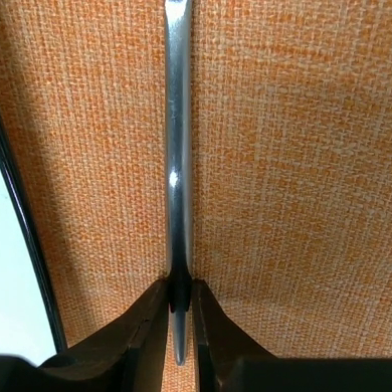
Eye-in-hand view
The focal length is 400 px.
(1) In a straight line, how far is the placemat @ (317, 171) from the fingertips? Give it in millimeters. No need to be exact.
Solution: 69
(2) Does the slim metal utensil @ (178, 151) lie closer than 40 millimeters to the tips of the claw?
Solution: No.
